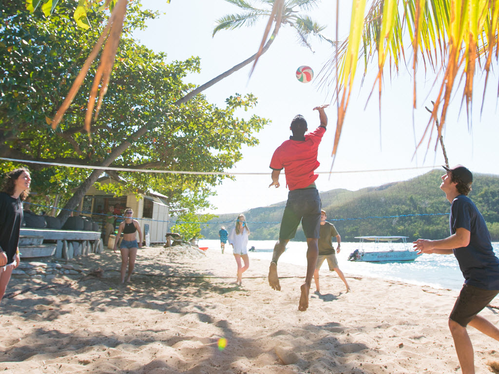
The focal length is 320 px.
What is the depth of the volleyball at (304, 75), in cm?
547.7
